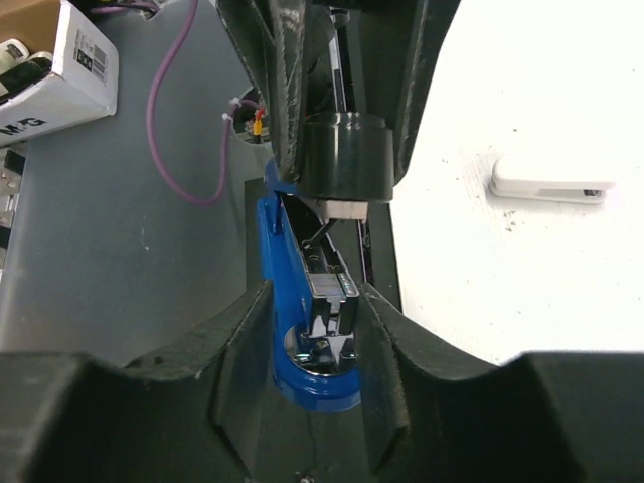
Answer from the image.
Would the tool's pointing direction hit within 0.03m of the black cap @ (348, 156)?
no
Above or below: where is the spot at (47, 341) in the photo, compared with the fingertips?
below
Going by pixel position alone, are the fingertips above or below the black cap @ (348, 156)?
below
